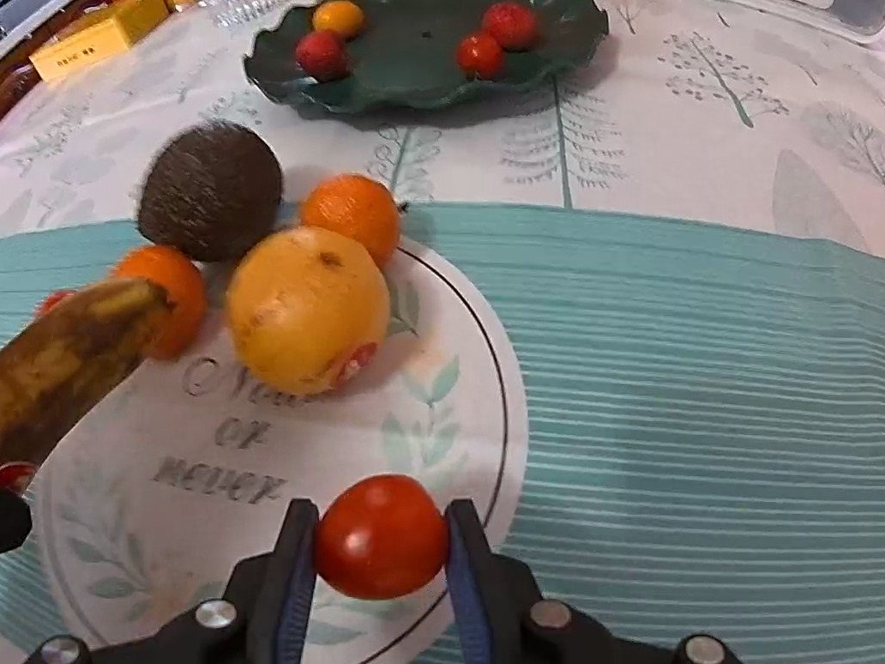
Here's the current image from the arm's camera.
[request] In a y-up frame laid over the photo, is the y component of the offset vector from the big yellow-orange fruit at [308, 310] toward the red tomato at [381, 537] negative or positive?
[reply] negative
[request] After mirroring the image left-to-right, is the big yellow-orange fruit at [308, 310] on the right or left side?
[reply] right
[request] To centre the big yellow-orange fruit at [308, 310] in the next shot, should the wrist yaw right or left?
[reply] left
